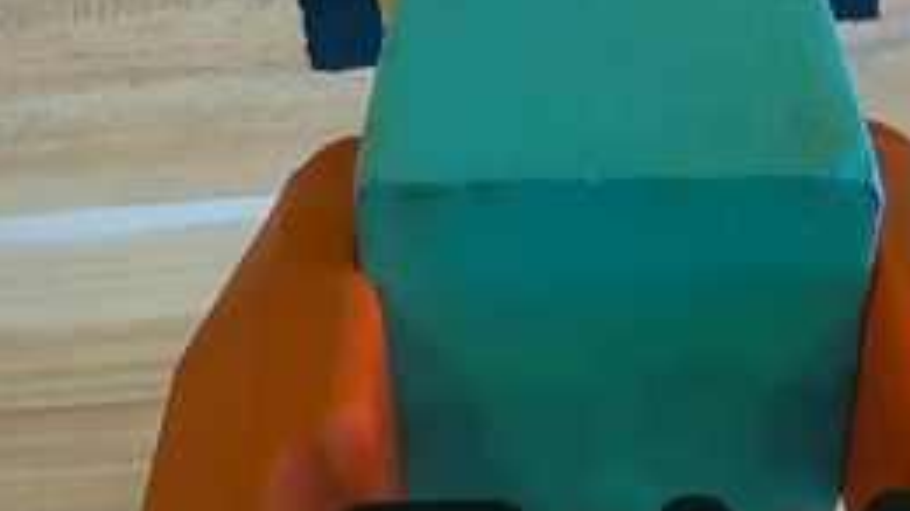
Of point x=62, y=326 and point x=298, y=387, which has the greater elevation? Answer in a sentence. It's point x=298, y=387.
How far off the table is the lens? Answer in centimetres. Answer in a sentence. The camera is at 21.4 centimeters.
